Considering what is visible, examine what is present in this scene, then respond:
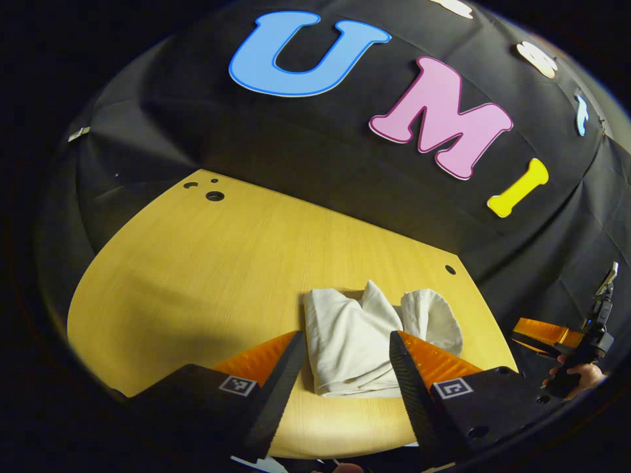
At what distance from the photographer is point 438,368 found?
68 mm

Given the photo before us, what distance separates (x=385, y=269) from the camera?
1.876ft

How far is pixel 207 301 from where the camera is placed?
0.325 metres

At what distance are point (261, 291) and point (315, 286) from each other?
4.65 inches

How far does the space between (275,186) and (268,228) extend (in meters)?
0.169

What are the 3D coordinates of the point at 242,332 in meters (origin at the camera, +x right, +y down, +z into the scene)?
(-0.128, 0.177, 0.305)

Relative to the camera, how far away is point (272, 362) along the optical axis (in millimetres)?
89

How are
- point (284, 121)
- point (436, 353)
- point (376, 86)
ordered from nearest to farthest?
point (436, 353) → point (376, 86) → point (284, 121)

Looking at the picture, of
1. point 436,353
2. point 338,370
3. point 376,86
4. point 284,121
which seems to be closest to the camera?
point 436,353

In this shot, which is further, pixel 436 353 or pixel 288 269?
pixel 288 269

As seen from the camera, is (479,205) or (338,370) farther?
(479,205)

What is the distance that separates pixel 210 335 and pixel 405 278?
0.529 metres

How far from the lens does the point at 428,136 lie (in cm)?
38.1

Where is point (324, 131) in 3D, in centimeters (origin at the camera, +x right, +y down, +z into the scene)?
(1.1, -27.8, 43.4)

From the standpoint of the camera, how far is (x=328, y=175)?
547 millimetres

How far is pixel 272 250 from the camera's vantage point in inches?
19.20

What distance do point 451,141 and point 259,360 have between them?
553mm

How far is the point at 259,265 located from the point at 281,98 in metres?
0.432

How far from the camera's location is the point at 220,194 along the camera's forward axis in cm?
57.5

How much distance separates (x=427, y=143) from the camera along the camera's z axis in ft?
1.297

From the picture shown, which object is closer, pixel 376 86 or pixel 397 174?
pixel 376 86

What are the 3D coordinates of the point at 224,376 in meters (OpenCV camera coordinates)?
(-0.043, 0.067, 0.066)

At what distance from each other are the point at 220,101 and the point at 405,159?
510mm
